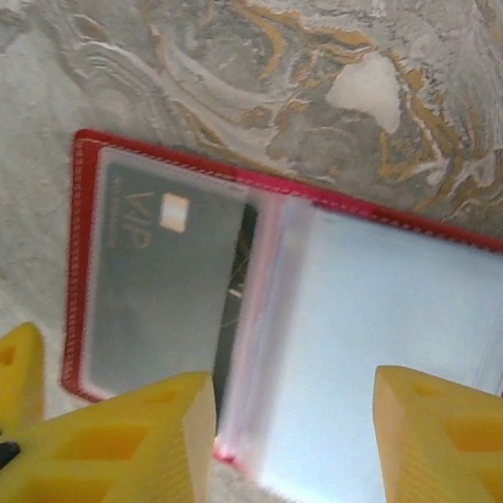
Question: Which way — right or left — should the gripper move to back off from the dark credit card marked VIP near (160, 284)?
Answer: Right

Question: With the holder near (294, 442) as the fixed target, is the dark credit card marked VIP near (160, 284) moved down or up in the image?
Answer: Down

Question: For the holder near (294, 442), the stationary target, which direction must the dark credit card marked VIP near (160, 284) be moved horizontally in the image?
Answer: Right

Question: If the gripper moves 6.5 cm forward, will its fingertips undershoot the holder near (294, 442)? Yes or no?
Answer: No

